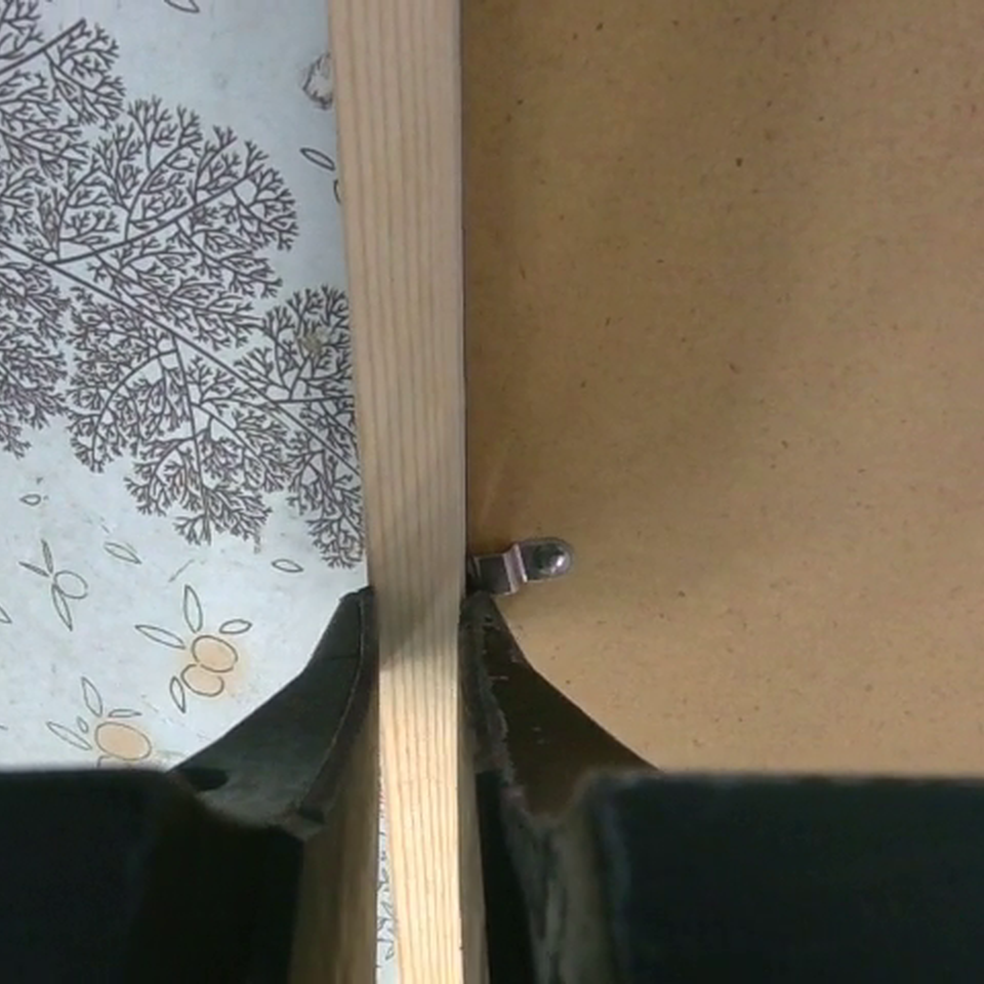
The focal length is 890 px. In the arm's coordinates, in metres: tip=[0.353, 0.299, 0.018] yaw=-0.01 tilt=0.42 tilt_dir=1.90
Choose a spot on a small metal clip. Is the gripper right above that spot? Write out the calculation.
Small metal clip: pixel (536, 562)
Where the gripper would land: (432, 573)
Gap right in the image ~ 0.019 m
Gap up in the image ~ 0.006 m
Image right, in the arm's axes = (cos(yaw), sin(yaw)) = (cos(-0.01), sin(-0.01)) = (1.000, -0.010)
Image up, in the arm's axes = (-sin(yaw), cos(yaw)) = (0.010, 1.000)
Move = gap right * image right + gap up * image up = 0.019 * (1.000, -0.010) + 0.006 * (0.010, 1.000) = (0.019, 0.006) m
Target = tip + move = (0.353, 0.299) + (0.019, 0.006) = (0.372, 0.305) m
Distance to move = sqrt(0.019**2 + 0.006**2) = 0.01992 m
Lined up (within 0.02 m)? 0.01992 < 0.02, so yes
